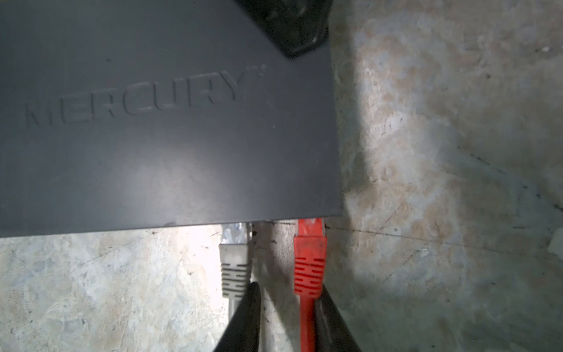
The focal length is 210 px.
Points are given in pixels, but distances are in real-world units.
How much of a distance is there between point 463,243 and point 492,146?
43 millimetres

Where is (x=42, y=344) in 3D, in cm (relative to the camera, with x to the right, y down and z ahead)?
(-13.6, 9.0, 12.4)

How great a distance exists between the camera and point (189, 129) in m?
0.088

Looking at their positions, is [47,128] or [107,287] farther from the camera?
[107,287]

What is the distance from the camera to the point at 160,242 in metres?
0.114

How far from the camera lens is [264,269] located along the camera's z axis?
0.106 m

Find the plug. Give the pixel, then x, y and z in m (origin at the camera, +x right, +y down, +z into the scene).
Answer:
(310,248), at (0.012, 0.027, 0.084)

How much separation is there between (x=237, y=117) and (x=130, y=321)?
12.0 centimetres

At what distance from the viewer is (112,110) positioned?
0.302ft

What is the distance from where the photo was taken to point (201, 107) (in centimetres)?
8.7

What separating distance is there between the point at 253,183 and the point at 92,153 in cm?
7.4

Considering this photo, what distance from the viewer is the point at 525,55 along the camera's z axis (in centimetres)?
9.1

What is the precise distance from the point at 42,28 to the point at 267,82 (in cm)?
10.9

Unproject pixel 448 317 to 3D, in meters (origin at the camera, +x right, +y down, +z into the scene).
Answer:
(0.075, 0.060, 0.095)

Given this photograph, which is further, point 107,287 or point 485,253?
point 107,287

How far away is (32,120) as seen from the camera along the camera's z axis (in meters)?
0.098

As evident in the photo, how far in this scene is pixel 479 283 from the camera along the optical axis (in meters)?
0.093
